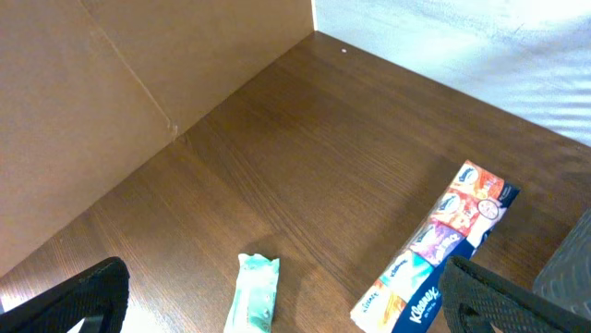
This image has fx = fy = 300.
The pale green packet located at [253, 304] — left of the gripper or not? yes
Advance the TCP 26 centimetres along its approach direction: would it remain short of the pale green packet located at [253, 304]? no
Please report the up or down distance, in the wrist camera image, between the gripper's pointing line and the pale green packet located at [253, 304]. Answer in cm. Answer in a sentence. The vertical component of the pale green packet located at [253, 304]'s offset from the gripper axis, in the wrist image, is 25.3 centimetres down.
